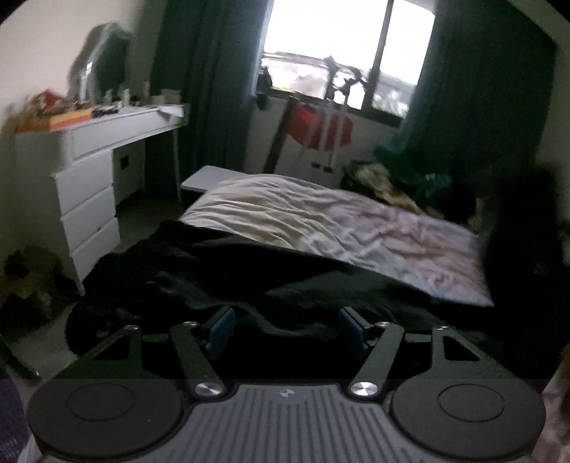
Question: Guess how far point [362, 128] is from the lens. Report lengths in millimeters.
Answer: Depth: 1708 millimeters.

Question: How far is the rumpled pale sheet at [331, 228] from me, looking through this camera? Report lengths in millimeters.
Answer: It's roughly 619 millimeters from the lens.

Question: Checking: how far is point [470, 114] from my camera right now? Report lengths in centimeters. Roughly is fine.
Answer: Depth: 136 centimeters.

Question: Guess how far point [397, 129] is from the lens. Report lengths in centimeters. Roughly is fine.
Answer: The camera is 166 centimeters from point [397, 129].

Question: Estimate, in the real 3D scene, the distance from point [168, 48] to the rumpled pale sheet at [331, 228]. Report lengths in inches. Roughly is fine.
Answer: Estimated: 77 inches.

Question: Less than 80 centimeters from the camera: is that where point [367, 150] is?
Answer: no

